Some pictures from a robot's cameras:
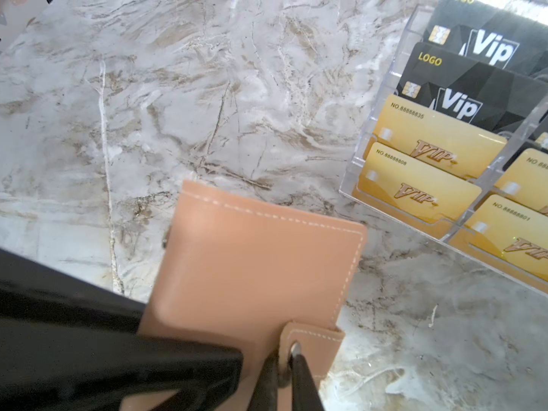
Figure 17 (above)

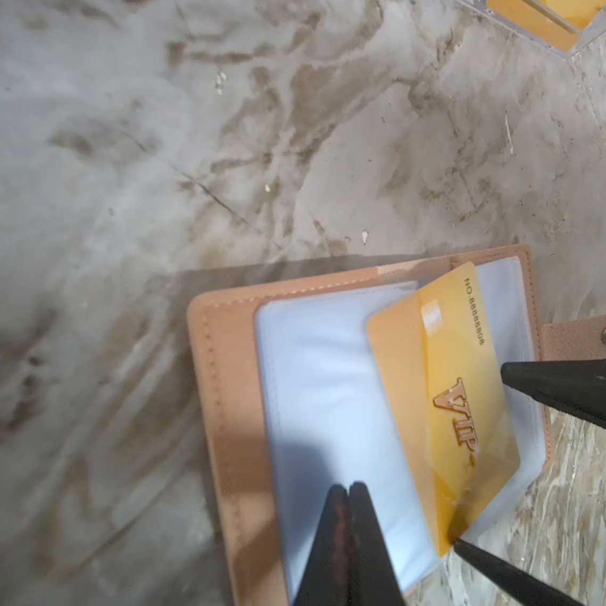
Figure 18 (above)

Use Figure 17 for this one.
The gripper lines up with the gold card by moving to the right.
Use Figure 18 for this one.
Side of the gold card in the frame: right.
